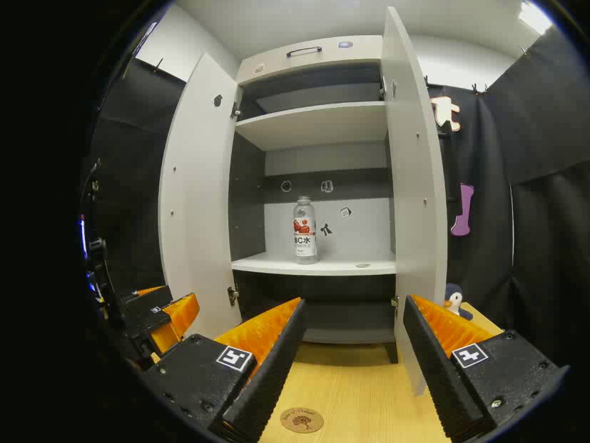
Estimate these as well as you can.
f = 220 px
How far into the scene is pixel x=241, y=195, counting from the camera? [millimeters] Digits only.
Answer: 706
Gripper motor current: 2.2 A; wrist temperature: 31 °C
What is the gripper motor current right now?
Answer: The gripper motor current is 2.2 A.
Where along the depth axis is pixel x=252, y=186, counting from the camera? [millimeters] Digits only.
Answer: 773
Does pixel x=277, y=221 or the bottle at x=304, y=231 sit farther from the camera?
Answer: pixel x=277, y=221
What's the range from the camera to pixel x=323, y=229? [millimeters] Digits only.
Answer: 788
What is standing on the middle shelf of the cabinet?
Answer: A clear plastic bottle.
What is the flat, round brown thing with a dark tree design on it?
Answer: A round coaster or sticker.
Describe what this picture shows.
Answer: A gripper with orange-lined fingers faces an open white and grey cabinet with a bottle on one of its shelves, with dark curtains on both sides.
